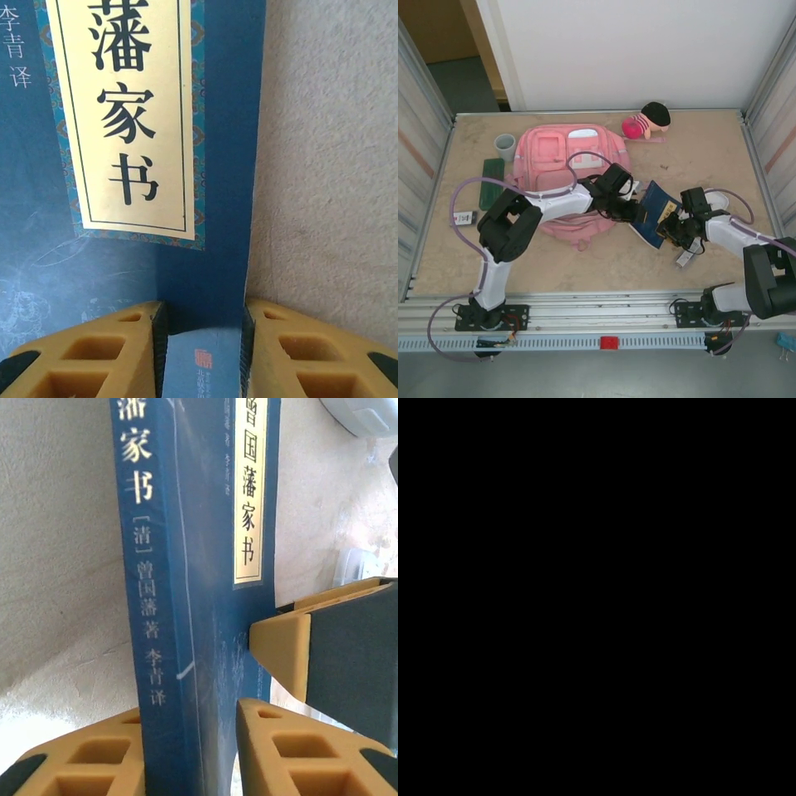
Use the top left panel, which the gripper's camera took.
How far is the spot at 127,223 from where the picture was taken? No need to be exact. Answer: 8 centimeters
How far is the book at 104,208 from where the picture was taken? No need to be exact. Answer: 8 centimeters
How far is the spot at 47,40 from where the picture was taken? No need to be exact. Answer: 7 centimeters
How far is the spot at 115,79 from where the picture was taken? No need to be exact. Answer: 7 centimeters
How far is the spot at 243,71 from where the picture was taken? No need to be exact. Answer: 6 centimeters
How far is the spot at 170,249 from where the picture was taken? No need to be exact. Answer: 8 centimeters
